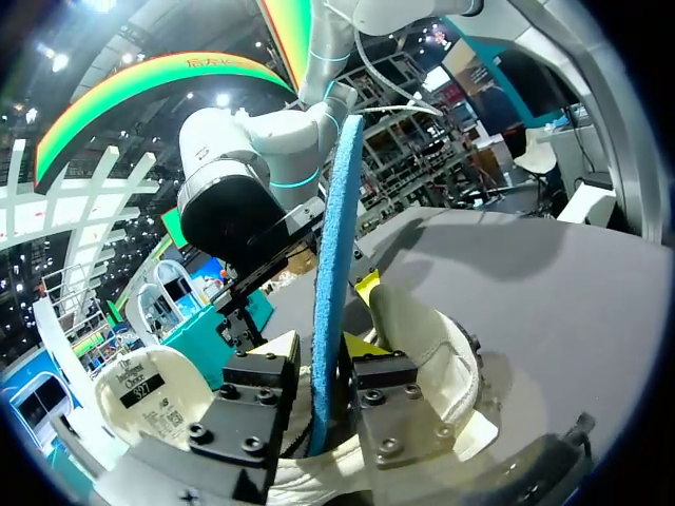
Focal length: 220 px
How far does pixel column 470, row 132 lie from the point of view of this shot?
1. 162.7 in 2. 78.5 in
1.

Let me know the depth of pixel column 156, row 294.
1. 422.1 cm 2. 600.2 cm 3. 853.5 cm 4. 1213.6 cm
1.

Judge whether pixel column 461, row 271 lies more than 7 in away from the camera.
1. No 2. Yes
2.

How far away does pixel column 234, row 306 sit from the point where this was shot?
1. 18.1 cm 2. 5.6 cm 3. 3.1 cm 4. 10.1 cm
1.

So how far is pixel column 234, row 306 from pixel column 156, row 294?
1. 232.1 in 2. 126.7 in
1.

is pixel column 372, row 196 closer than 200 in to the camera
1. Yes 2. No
1.

